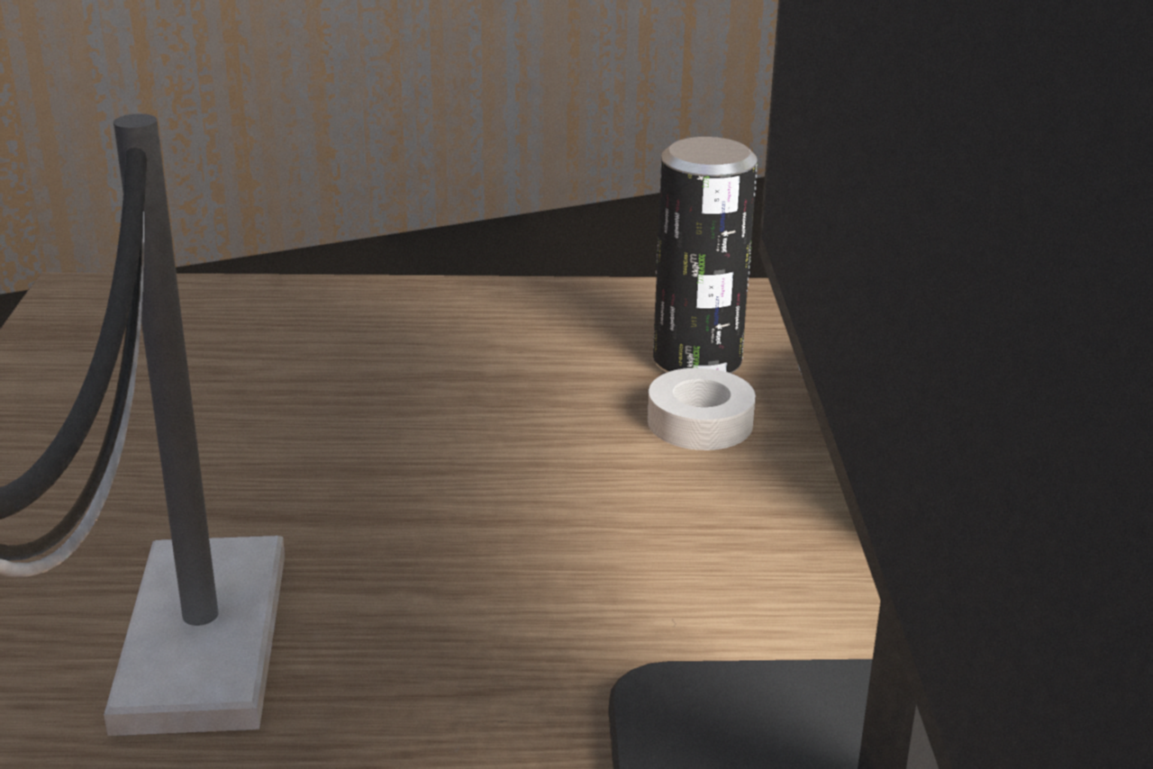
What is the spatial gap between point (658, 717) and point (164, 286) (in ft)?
0.85

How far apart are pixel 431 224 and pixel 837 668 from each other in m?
2.69

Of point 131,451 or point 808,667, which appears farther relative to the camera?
point 131,451

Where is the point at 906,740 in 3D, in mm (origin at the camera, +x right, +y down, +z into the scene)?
(109, 117, 499)

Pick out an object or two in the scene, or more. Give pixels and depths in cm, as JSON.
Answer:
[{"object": "can", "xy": [703, 254], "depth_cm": 84.3}]

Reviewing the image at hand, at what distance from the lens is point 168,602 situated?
0.67 metres

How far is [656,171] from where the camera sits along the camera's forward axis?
11.251 feet

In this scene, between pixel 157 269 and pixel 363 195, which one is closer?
pixel 157 269

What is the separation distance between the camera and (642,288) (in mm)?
998

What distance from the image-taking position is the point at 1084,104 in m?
0.31

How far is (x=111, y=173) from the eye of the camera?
2929 millimetres

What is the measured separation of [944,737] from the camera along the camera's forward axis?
419mm

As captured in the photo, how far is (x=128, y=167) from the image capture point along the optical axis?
550 millimetres

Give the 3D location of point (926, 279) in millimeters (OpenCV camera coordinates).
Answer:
(100, -30, 435)

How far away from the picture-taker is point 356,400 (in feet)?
2.83

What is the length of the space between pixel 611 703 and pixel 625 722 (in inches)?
0.55

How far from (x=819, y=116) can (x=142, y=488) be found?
40.1 centimetres

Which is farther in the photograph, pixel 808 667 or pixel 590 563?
pixel 590 563
